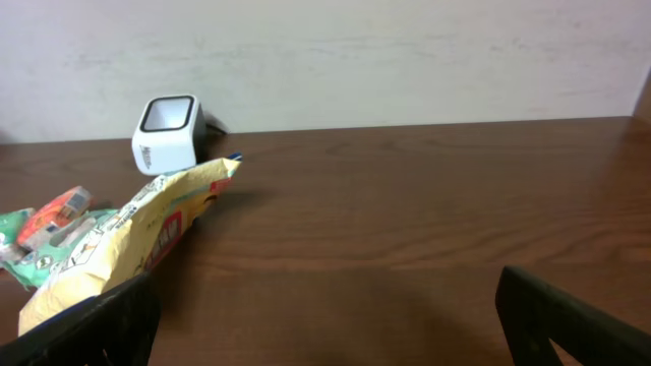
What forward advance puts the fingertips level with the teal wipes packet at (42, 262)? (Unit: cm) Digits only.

16.7

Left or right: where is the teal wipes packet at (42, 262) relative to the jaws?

left

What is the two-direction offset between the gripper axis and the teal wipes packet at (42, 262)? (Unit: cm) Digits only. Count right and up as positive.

[-25.7, -12.0]

